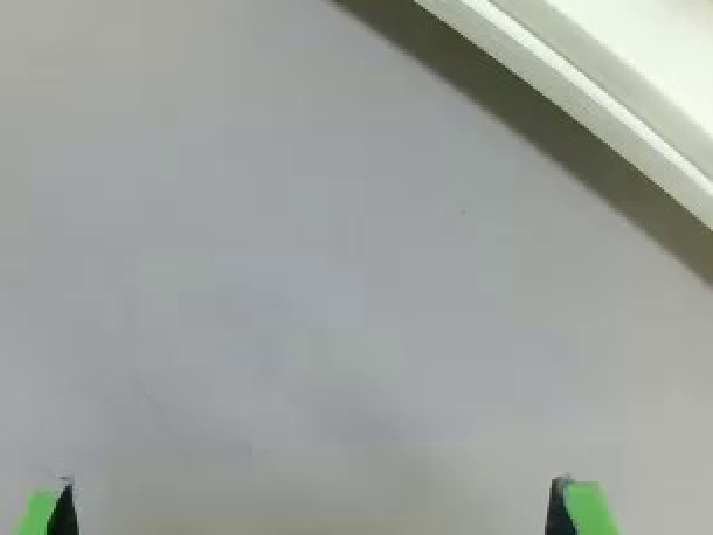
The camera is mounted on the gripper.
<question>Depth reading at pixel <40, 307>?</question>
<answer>24.1 cm</answer>
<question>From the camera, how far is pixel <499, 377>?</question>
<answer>26.6 cm</answer>
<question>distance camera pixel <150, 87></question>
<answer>25.8 cm</answer>
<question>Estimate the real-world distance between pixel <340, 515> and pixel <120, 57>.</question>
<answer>15.9 cm</answer>
